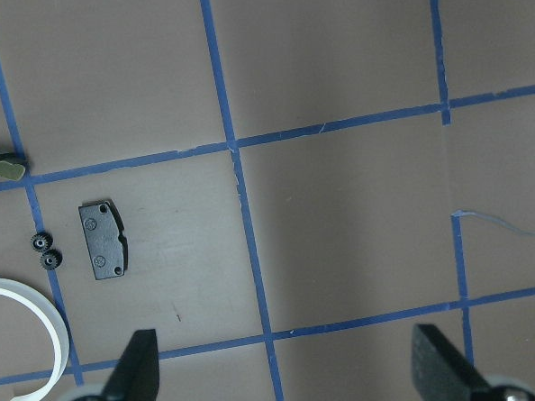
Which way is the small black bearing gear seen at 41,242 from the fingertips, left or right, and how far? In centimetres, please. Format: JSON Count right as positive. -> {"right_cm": -25.8}
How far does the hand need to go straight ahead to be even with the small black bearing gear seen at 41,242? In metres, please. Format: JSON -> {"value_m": 0.325}
